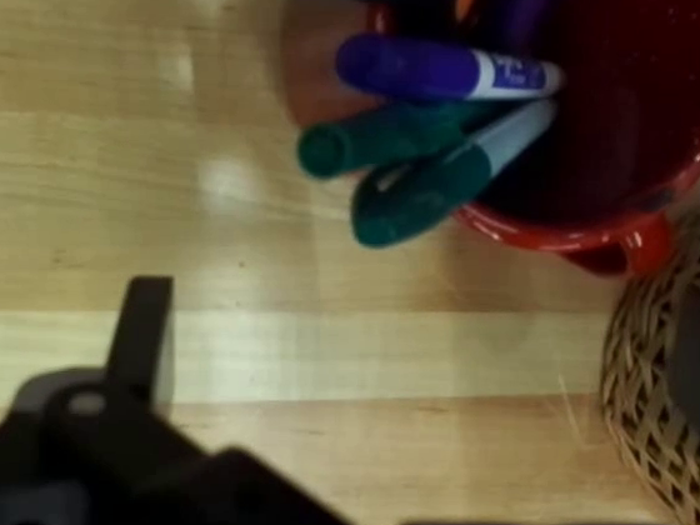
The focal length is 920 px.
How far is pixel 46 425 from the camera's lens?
107 millimetres

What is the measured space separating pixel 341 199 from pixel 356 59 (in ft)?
0.407

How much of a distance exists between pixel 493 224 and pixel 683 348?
0.045 metres

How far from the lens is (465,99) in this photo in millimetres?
186

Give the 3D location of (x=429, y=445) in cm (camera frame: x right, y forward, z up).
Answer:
(2.4, 28.9, -5.6)

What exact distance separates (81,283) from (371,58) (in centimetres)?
13.0

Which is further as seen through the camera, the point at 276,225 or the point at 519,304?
the point at 519,304

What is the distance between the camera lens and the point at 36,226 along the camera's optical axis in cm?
23.7

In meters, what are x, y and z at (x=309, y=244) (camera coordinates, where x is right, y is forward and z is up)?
(-0.012, 0.266, 0.005)

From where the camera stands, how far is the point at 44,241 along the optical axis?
23.8 cm

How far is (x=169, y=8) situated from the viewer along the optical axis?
24.1cm

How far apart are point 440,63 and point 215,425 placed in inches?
5.50

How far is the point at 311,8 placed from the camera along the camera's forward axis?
0.837ft

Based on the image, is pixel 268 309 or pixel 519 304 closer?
pixel 268 309

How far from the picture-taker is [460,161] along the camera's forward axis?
16.8 cm

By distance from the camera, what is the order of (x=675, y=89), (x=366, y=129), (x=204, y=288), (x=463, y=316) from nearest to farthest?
1. (x=366, y=129)
2. (x=675, y=89)
3. (x=204, y=288)
4. (x=463, y=316)

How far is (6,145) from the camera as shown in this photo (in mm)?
231
